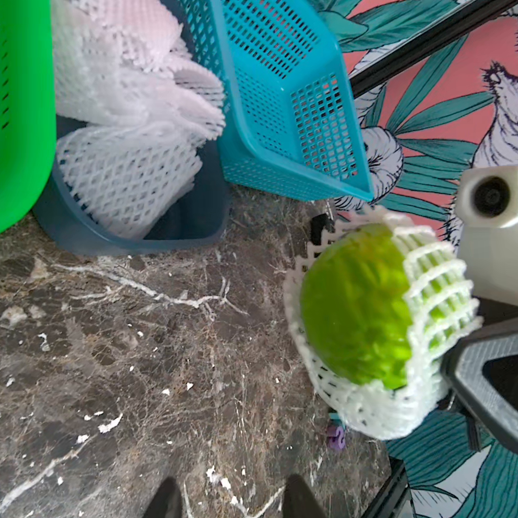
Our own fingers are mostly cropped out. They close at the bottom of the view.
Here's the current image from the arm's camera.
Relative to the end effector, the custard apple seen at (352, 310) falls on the right.
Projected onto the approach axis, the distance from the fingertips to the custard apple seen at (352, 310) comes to 2.6 inches.
